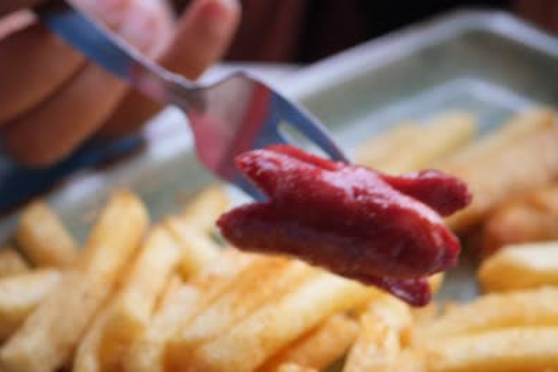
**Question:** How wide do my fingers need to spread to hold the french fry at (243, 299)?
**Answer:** 9 millimeters.

